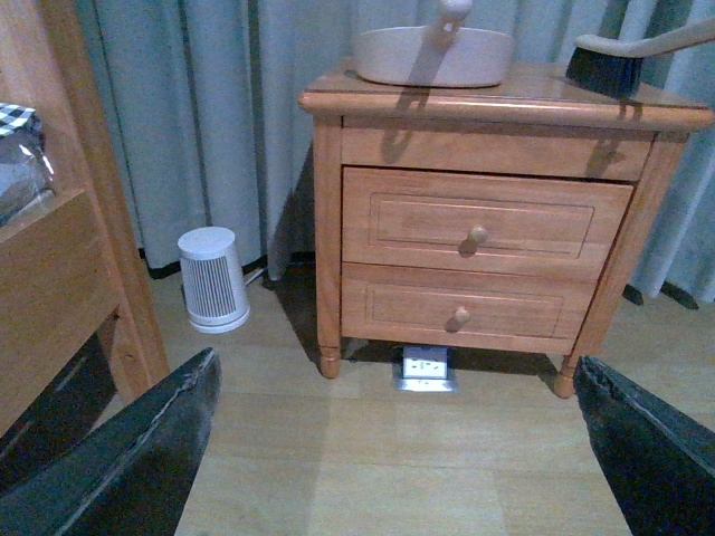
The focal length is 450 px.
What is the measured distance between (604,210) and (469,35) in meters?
0.295

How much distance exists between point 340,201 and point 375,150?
8.6 cm

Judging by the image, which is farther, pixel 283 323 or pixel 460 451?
pixel 283 323

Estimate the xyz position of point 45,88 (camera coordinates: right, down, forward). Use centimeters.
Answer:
(-30.9, -18.4, 43.7)

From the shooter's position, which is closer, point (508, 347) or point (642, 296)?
point (508, 347)

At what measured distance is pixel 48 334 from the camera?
444 mm

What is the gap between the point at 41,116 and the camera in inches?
17.81

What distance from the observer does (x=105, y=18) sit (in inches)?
30.57

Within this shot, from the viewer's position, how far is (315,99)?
0.552 metres

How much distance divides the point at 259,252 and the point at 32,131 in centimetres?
64.4

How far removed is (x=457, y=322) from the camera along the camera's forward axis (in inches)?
28.57

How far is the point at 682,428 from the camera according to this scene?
0.247 ft

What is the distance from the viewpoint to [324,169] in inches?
23.59

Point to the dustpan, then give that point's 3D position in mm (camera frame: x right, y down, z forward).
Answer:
[607,72], at (339, -275, 599)

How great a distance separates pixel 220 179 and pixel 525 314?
0.658 m

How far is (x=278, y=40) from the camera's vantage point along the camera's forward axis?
0.796 metres

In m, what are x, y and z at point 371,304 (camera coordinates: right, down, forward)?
(0.024, 0.049, 0.734)

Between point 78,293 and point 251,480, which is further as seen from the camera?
point 251,480
